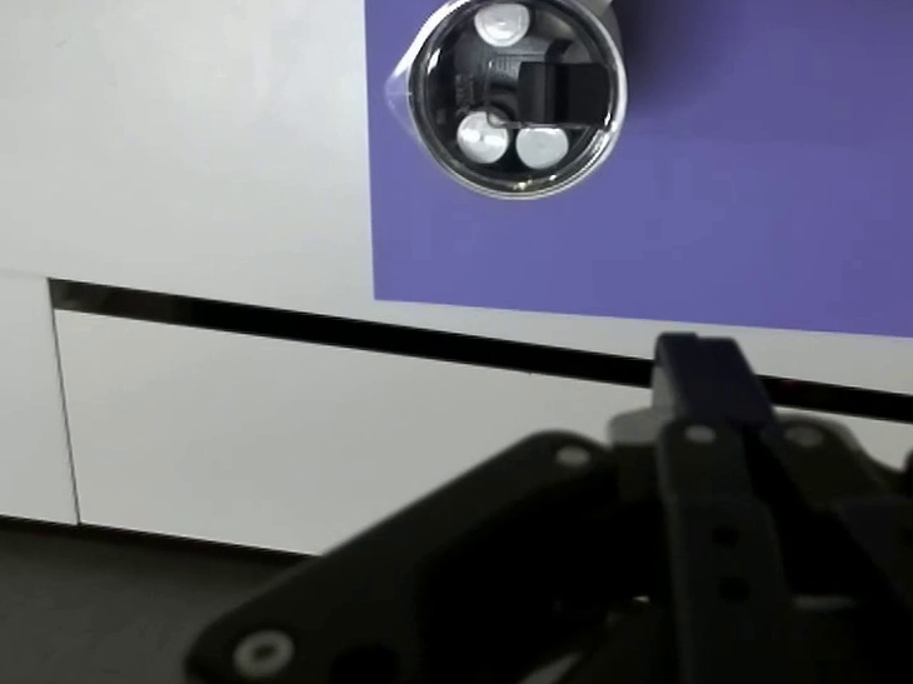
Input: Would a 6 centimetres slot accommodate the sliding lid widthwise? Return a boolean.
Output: false
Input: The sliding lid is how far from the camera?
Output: 36.2 centimetres
